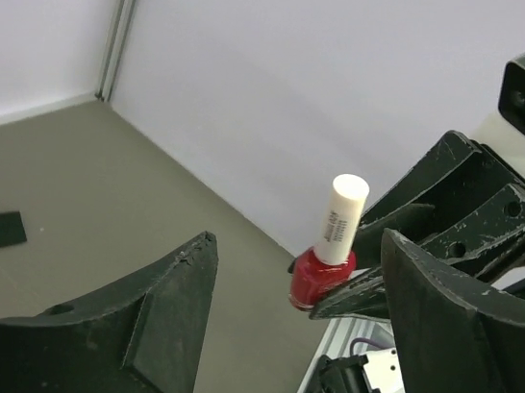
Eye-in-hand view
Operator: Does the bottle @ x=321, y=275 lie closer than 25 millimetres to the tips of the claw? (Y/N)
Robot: N
